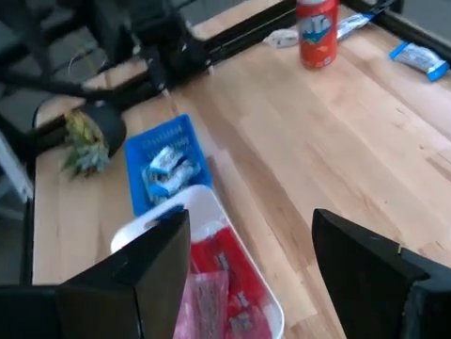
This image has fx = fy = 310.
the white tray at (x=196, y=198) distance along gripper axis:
0.252 m
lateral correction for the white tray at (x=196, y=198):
Left
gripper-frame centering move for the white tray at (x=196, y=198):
0.049 m to the left, then 0.113 m down
